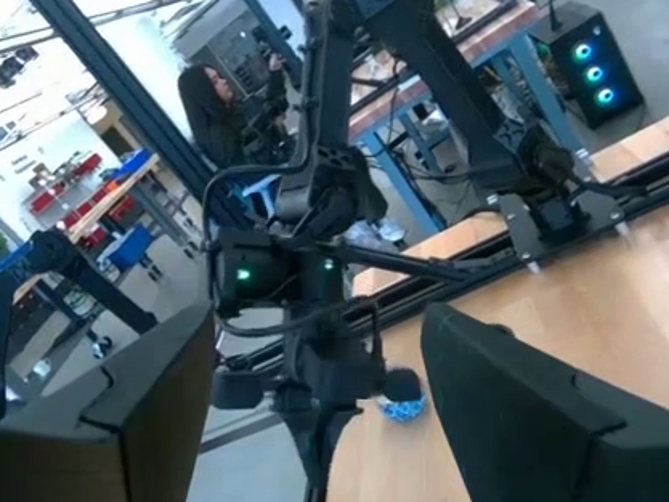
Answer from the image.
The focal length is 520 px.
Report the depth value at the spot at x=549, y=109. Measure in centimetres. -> I'd estimate 188.0 centimetres.
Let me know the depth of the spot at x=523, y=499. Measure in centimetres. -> Depth: 7.6 centimetres.
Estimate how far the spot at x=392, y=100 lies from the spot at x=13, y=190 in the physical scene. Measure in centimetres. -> Just about 392.2 centimetres.
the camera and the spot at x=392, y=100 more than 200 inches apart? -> no
